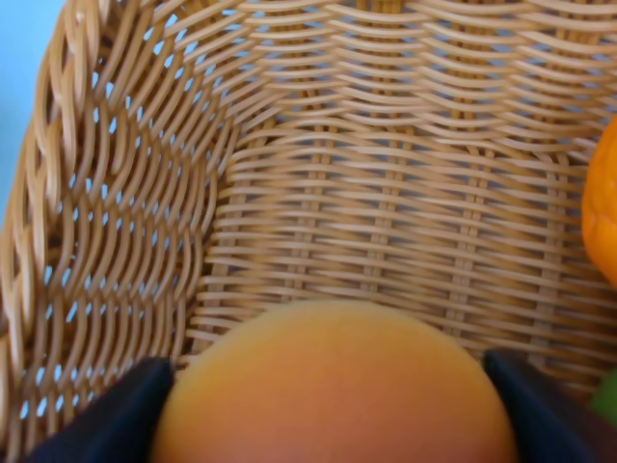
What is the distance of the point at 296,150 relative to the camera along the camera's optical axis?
8.07 inches

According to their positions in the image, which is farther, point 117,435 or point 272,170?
point 272,170

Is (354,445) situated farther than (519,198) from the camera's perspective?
No

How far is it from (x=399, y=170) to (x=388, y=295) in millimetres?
43

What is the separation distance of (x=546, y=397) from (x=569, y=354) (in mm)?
111

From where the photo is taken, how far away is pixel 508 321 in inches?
7.68

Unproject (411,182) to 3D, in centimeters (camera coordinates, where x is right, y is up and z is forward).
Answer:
(3.5, 1.8, 19.9)

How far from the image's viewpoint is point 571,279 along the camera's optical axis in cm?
19.7

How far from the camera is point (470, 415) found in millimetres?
96

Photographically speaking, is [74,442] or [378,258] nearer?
[74,442]

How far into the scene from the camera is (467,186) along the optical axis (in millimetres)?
199

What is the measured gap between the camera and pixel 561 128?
0.192 meters

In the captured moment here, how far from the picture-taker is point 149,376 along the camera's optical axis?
10.6cm

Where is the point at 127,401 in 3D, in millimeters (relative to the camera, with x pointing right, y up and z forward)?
(-30, -27, 97)

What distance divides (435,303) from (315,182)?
0.190ft

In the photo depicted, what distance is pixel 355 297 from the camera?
0.651 feet
